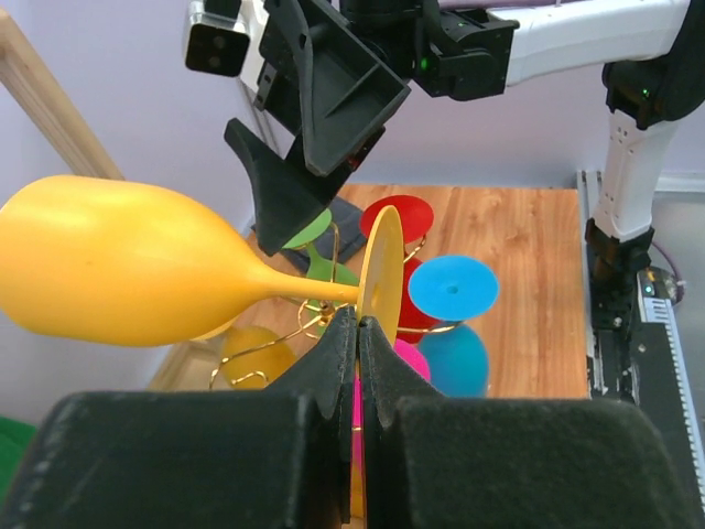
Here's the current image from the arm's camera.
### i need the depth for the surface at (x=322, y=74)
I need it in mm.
244 mm

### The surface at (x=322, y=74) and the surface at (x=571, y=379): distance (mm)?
588 mm

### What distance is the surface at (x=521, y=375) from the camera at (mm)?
658 mm

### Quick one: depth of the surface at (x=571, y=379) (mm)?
638 mm

